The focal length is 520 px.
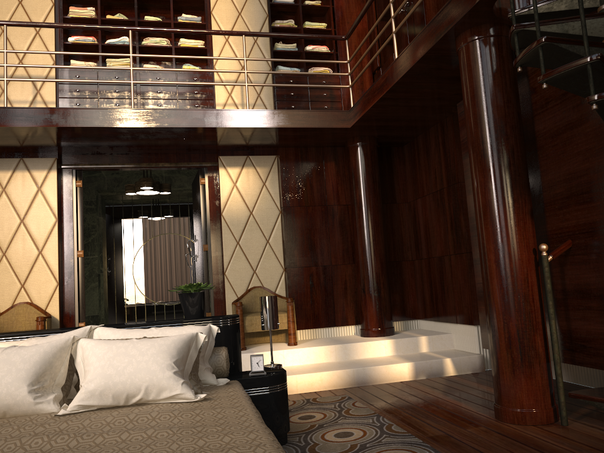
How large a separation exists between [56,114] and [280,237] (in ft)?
7.51

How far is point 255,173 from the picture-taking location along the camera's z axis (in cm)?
529

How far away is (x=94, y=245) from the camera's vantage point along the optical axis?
6.37 metres

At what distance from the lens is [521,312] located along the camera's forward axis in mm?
2790

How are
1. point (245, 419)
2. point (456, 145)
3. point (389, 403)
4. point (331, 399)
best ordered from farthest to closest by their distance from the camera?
1. point (456, 145)
2. point (331, 399)
3. point (389, 403)
4. point (245, 419)

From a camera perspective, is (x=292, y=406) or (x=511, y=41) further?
(x=292, y=406)

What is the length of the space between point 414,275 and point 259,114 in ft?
7.57

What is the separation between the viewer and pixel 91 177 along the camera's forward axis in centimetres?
643

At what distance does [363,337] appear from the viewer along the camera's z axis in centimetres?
496

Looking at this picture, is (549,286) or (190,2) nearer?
(549,286)

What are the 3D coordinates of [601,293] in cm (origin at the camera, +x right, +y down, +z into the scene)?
(150, 34, 262)

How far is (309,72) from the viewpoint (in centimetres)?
480

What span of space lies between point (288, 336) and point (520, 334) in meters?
2.52

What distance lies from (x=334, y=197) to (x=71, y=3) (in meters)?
3.41

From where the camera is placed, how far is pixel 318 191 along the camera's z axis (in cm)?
532

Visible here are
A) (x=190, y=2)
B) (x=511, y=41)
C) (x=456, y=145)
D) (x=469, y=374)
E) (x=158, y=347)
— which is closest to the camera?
(x=158, y=347)

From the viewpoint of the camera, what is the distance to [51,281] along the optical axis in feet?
15.6

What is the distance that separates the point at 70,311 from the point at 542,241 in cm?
406

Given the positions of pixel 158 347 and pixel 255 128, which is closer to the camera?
pixel 158 347

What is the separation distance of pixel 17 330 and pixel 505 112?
421 centimetres

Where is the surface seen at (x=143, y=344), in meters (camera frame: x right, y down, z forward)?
(-0.65, 0.48, 2.13)

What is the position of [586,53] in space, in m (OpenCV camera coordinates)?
(1.19, -0.72, 2.19)

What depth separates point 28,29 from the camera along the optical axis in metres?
4.97
